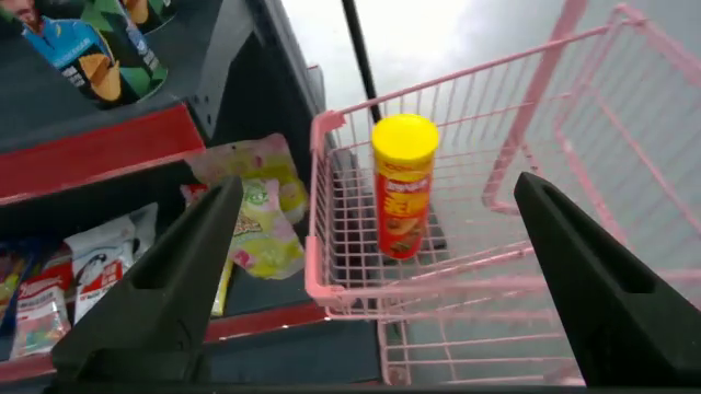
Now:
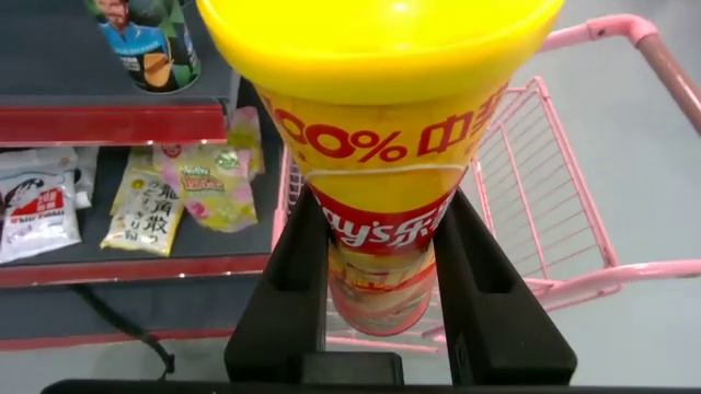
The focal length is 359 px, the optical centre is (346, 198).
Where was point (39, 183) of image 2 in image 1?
[103, 257]
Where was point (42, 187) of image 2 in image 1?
[105, 261]
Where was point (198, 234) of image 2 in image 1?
[251, 286]
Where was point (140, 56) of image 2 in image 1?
[76, 62]
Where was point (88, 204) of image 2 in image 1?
hidden
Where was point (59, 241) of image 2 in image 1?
hidden
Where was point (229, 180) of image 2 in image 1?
[263, 216]
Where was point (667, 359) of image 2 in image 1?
out of view
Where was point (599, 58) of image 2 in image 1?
out of view
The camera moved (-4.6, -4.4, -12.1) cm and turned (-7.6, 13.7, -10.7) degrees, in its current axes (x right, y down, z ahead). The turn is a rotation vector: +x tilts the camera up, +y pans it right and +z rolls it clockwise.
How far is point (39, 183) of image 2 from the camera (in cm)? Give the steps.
In image 1: (103, 257)
Lens distortion: small
With the camera's turn undone = (103, 257) rotated by (7.6, -13.7, 10.7) degrees = (-52, 151)
Shift in x = -52 - 39 = -91 px
Pixels from centre = -52 - 346 = -398 px
Depth = (focal length * move right - pixels from centre * move ahead) / shift = (359 * (-4.6) - (-398) * (-12.1)) / (-91) = (-1651.4 - 4815.8) / (-91) = -6467.2 / (-91) = 71.1 cm
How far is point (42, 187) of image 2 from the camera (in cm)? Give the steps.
In image 1: (105, 261)
Lens distortion: small
With the camera's turn undone = (105, 261) rotated by (7.6, -13.7, 10.7) degrees = (-49, 157)
Shift in x = -49 - 42 = -91 px
Pixels from centre = -49 - 346 = -395 px
Depth = (focal length * move right - pixels from centre * move ahead) / shift = (359 * (-4.6) - (-395) * (-12.1)) / (-91) = (-1651.4 - 4779.5) / (-91) = -6430.9 / (-91) = 70.7 cm
